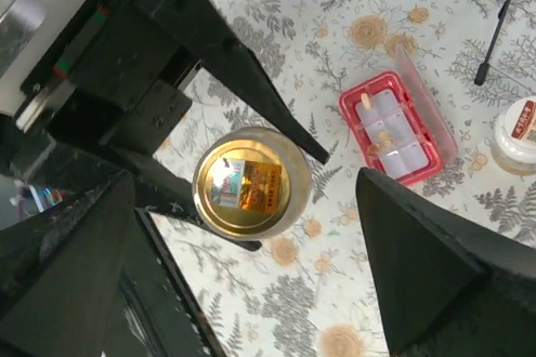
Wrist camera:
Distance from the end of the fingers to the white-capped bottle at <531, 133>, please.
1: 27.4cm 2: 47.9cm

1: 27.4cm

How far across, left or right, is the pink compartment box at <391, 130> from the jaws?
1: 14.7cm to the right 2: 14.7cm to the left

1: 14.7cm to the right

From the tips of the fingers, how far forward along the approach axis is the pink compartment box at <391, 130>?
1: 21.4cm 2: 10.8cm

1: 21.4cm

